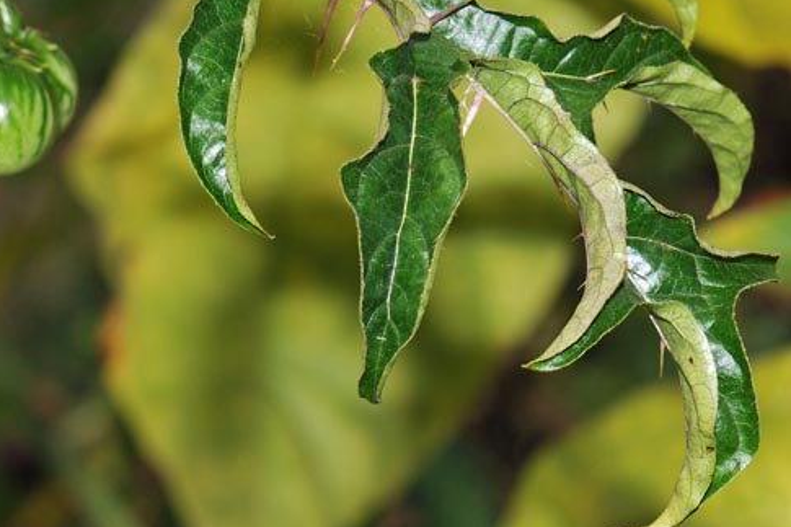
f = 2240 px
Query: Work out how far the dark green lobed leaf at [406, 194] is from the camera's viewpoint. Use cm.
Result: 25 cm
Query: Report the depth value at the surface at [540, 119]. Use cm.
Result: 25 cm
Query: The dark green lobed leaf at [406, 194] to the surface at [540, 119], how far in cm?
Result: 2 cm
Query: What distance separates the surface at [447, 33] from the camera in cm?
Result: 27 cm
